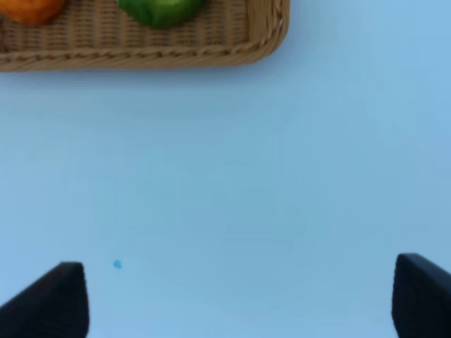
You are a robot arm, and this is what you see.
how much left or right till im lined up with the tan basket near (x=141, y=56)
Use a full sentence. The lateral shift required before the jaws line up with the tan basket near (x=141, y=56) is 7.1 centimeters left.
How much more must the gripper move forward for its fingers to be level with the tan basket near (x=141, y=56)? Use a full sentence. The remaining forward travel before the fingers are even with the tan basket near (x=141, y=56) is 25.3 centimeters.
